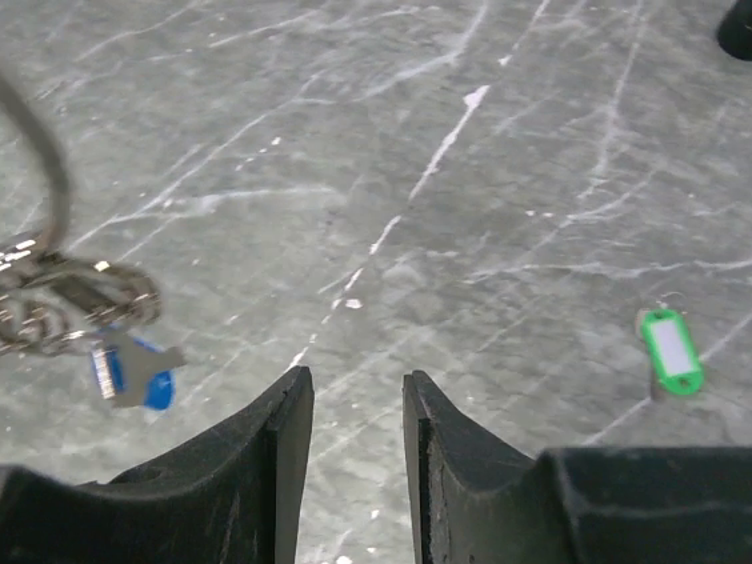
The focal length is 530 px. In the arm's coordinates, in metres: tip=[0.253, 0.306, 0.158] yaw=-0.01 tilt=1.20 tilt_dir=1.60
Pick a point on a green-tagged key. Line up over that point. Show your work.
Green-tagged key: at (663, 327)
Spot straight below the gripper: (402, 430)
Offset right in the image ~ 0.145 m
Offset up in the image ~ 0.054 m
Image right, in the arm's axes = (cos(yaw), sin(yaw)) = (cos(-0.01), sin(-0.01)) = (1.000, -0.010)
Image up, in the arm's axes = (-sin(yaw), cos(yaw)) = (0.010, 1.000)
Move = offset right * image right + offset up * image up = 0.145 * (1.000, -0.010) + 0.054 * (0.010, 1.000) = (0.146, 0.053) m
Target = tip + move = (0.253, 0.306) + (0.146, 0.053) = (0.399, 0.359) m
Length of the move = sqrt(0.146**2 + 0.053**2) = 0.155 m
Lined up already (within 0.02 m)? 0.155 >= 0.02, so no
